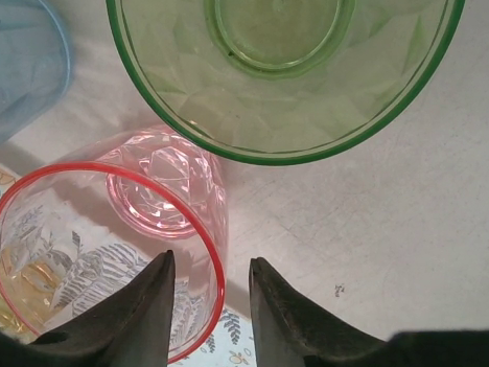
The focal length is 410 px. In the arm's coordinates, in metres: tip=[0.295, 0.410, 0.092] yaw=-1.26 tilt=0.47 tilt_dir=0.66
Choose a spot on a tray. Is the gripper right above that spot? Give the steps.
Tray: pixel (402, 234)
Spot straight below the gripper: (237, 190)
Offset right in the picture ≈ 0.087 m
Offset up in the picture ≈ -0.020 m
Picture right, in the arm's axes = (cos(yaw), sin(yaw)) = (cos(-1.26), sin(-1.26)) = (0.306, -0.952)
Picture up, in the arm's axes = (-sin(yaw), cos(yaw)) = (0.952, 0.306)
Move = offset right * picture right + offset up * picture up = 0.087 * (0.306, -0.952) + (-0.020) * (0.952, 0.306) = (0.008, -0.089) m
Goal = tip + move = (0.295, 0.410) + (0.008, -0.089) = (0.303, 0.321) m
Distance to move = sqrt(0.008^2 + (-0.089)^2) = 0.089 m
Lined up (within 0.02 m)? 0.089 >= 0.02, so no
